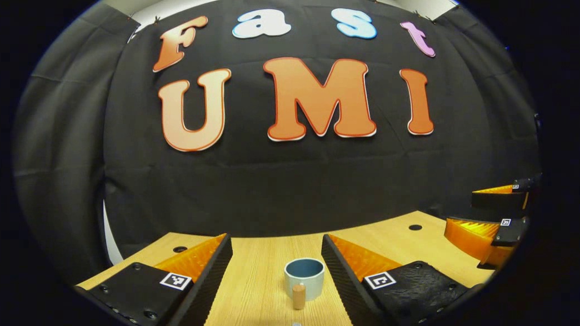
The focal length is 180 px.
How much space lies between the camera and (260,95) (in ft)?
1.730

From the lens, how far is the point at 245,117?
537mm

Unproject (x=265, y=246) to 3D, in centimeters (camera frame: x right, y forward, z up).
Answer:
(-8.2, 57.9, -34.6)

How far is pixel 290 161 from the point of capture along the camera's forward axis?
57.0 cm

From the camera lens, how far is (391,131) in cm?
56.5

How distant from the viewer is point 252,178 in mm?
573

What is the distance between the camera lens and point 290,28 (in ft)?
1.588

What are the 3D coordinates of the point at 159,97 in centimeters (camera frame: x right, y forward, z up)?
(-48.6, 49.3, 28.1)

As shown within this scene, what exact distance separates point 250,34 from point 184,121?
0.444m

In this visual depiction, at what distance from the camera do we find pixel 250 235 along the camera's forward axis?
0.612m

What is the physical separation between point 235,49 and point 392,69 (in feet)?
1.957

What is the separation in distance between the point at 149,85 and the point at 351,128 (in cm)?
79.6

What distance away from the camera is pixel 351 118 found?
0.545 metres

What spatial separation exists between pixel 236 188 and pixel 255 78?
0.425 meters

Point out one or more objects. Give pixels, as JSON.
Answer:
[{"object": "wooden desktop", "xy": [254, 299]}, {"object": "pale cup", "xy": [304, 280]}]
